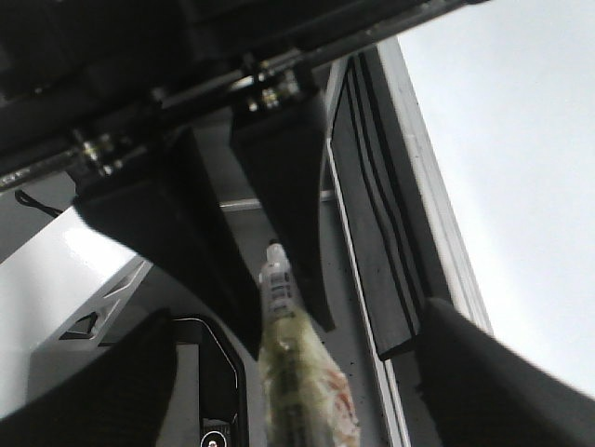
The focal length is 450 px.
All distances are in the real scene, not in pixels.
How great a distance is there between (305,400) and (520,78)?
33.9 cm

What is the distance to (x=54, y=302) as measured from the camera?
0.43 m

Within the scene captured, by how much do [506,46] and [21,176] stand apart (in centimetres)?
36.4

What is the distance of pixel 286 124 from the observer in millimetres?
92

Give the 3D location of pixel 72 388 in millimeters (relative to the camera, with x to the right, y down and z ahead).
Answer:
(-40, 30, 79)

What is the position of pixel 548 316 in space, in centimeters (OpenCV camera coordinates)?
(16.1, 6.7, 30.1)

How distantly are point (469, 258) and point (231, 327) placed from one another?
26.0 cm

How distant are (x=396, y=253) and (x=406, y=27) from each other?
48.6 centimetres

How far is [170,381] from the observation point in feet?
0.36

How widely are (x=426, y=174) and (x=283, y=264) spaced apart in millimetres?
260

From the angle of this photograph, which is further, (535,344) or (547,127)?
(547,127)

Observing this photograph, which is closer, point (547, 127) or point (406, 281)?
point (547, 127)

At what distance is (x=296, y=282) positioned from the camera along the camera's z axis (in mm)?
119

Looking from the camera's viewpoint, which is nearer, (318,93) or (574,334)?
(318,93)

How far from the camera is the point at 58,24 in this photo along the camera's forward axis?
7.0 centimetres

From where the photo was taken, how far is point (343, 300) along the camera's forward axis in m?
1.13

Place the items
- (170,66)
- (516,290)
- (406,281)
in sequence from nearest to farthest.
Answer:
(170,66) < (516,290) < (406,281)

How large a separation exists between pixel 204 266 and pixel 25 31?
0.06 meters

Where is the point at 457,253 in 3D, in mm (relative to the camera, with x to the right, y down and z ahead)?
(116, 30, 340)

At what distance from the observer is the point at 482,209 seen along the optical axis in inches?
13.44

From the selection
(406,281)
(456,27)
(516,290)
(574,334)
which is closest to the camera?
(574,334)

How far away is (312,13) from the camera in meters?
0.09

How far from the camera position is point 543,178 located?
0.32 m
